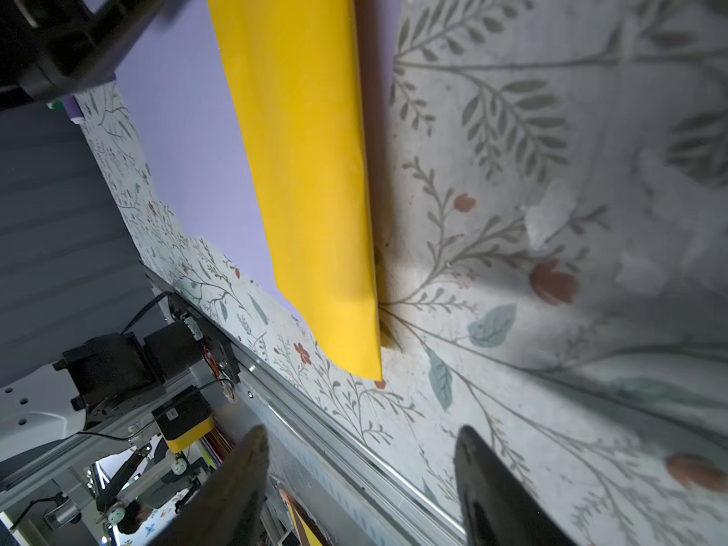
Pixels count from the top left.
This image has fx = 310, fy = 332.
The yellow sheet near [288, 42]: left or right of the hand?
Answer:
My answer: left.
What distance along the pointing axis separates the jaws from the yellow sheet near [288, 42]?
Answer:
Looks like 6.1 cm.
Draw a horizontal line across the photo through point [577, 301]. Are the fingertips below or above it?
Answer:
In the photo, the fingertips are below point [577, 301].
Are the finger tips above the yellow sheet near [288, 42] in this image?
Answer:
No.
